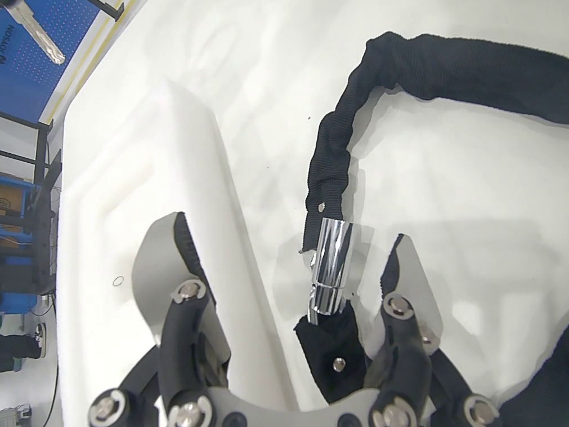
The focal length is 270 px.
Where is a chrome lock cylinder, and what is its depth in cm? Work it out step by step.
Pixel: (331, 267)
Opposite edges: (323, 315), (338, 220)
Apparent size = sqrt((338 - 323)^2 + (315 - 220)^2) = 96 px
Real size: about 4.9 cm
Distance from the camera = focal length * real size / apparent size = 270 * 4.9 / 96 = 13.8 cm
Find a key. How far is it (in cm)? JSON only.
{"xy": [35, 31], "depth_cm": 13.3}
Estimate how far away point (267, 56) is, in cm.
23.8
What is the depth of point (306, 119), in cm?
20.3
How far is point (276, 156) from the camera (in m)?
0.210
